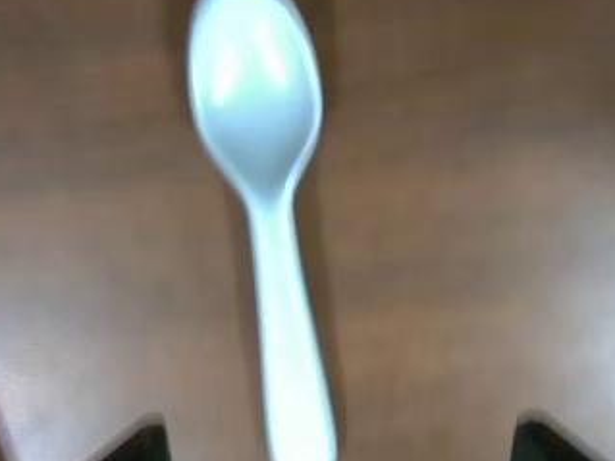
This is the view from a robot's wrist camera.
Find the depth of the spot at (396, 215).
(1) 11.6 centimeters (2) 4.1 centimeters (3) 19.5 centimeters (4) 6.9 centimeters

3

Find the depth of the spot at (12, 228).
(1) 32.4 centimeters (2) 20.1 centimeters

2

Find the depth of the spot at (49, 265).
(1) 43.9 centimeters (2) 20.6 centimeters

2

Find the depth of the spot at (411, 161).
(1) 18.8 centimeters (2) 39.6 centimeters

1

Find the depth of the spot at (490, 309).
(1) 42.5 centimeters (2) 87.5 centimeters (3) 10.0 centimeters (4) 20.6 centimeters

4

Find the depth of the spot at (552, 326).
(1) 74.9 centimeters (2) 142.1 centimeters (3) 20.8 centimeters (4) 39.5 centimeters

3

